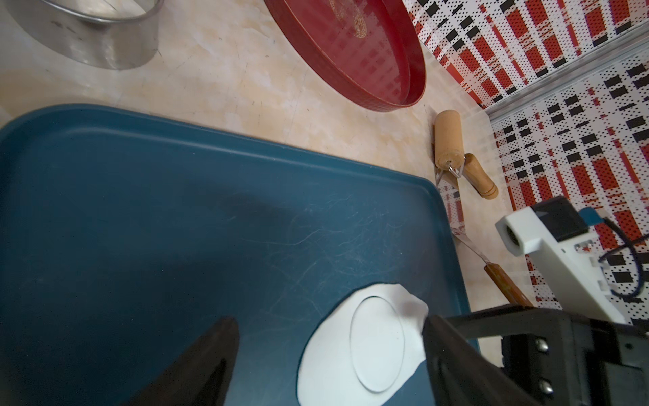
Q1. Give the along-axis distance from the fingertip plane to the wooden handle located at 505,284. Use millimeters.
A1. 138 mm

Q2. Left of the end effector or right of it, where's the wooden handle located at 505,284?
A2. Right

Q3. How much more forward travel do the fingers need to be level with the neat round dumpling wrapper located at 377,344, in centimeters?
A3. 5 cm

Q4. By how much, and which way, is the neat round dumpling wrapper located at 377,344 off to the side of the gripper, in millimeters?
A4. Right 40 mm

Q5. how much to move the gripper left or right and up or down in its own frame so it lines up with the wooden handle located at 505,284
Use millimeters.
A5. Right 213 mm, down 120 mm

